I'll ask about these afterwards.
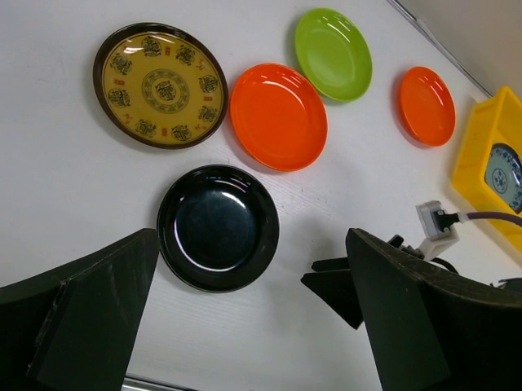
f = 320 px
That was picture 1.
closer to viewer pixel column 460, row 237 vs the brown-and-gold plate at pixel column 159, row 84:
brown-and-gold plate at pixel column 159, row 84
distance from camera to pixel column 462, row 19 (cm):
60.6
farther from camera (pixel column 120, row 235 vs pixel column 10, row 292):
pixel column 120, row 235
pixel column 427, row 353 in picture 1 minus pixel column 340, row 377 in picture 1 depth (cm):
-36.4
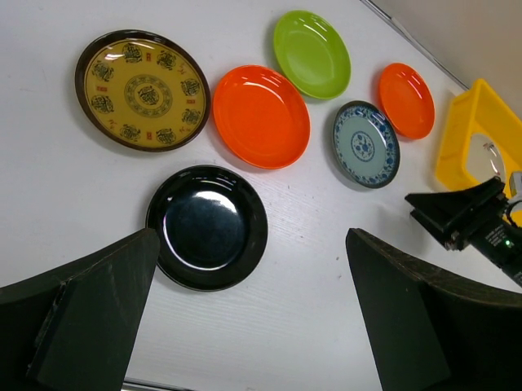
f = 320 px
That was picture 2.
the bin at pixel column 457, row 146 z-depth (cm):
59.7
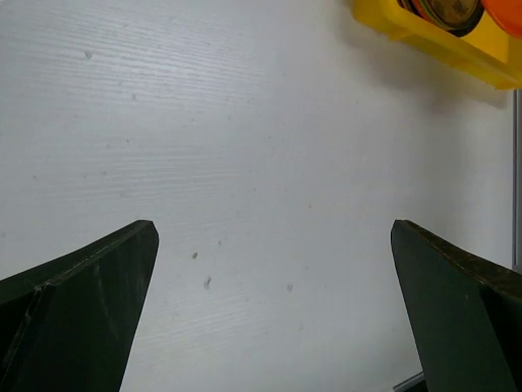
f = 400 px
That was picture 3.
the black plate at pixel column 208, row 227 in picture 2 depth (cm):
38.9
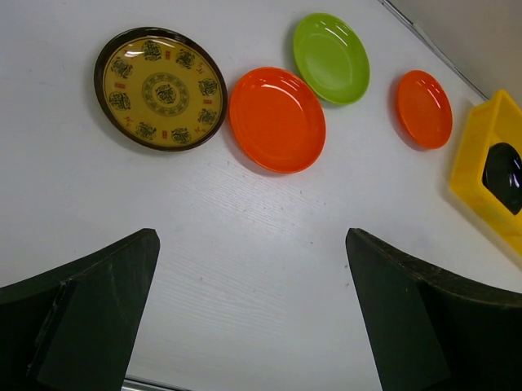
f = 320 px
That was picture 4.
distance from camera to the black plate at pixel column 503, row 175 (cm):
63.2
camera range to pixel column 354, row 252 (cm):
14.3
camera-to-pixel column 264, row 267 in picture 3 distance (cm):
38.2
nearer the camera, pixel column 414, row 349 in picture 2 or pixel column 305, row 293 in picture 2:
pixel column 414, row 349 in picture 2
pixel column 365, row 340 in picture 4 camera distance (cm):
47.0
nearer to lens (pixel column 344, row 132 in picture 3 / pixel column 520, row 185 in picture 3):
pixel column 344, row 132 in picture 3
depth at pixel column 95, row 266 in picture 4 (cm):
9.8
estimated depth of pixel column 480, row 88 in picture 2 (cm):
63.7
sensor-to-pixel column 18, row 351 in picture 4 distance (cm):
6.7
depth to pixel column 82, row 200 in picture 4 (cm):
32.8
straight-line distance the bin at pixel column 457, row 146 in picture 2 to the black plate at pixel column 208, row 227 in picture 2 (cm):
49.9
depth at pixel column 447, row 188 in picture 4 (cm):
60.4
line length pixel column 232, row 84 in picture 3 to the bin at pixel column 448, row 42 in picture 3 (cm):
25.4
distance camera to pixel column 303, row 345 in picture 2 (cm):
42.8
